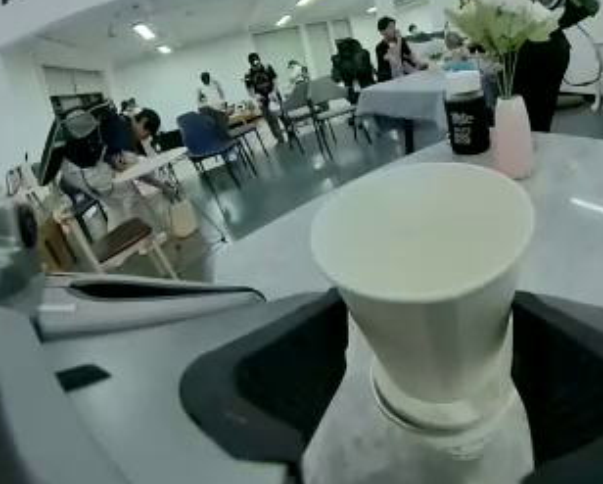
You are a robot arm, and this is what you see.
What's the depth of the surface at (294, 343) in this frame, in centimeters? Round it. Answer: 9cm
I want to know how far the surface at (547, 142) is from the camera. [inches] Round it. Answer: 16in
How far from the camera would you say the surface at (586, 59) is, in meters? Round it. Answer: 1.69m
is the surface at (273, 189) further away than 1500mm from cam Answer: Yes
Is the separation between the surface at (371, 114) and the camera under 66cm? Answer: No
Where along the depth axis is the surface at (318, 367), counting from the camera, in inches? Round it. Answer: 4in
